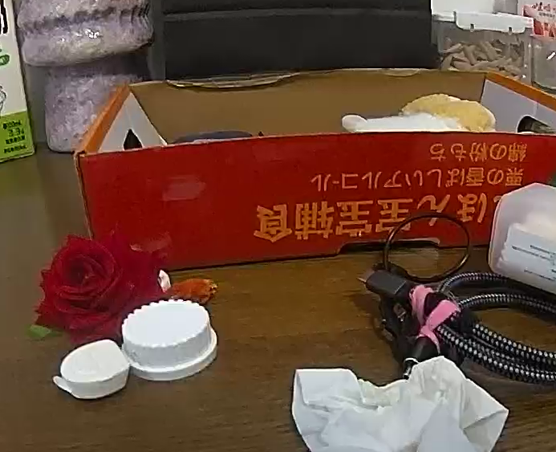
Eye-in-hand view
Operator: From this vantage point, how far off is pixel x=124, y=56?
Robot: roughly 22 inches
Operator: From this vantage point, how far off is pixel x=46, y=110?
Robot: roughly 23 inches
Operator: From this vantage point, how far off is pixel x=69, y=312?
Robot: roughly 10 inches
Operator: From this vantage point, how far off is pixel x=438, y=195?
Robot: roughly 13 inches
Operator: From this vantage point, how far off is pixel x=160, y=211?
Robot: roughly 12 inches
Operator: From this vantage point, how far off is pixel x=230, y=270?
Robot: roughly 13 inches
